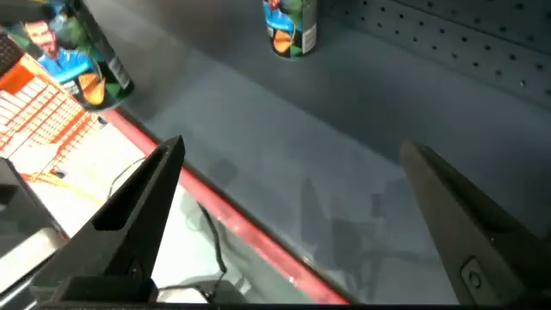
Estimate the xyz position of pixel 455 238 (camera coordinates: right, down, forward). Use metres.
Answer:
(0.056, 0.026, 0.088)

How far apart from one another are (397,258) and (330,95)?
0.217m

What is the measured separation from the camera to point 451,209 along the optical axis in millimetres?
89

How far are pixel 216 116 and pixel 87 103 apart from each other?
0.155 metres

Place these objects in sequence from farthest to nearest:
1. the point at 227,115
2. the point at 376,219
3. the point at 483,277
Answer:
the point at 227,115, the point at 376,219, the point at 483,277

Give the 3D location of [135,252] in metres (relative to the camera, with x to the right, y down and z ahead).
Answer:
(-0.039, 0.027, 0.079)

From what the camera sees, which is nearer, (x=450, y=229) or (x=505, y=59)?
(x=450, y=229)

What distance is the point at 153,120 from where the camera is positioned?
0.410 meters

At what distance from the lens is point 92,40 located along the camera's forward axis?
30.4cm

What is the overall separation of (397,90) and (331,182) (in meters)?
0.157

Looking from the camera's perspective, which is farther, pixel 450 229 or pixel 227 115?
pixel 227 115

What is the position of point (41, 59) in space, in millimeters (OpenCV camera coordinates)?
(-238, -97, 287)

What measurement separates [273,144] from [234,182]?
0.227 ft

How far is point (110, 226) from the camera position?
8.1 cm

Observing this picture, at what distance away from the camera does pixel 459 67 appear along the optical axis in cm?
36.0

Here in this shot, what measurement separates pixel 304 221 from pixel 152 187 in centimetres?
24.5

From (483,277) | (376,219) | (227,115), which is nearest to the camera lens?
(483,277)

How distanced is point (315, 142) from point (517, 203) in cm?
22.1

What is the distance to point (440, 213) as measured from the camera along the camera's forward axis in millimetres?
95

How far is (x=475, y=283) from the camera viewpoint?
0.079 m

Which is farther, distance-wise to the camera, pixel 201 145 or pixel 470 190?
pixel 201 145

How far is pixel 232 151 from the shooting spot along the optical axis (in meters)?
0.370

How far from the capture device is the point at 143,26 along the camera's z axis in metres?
0.500
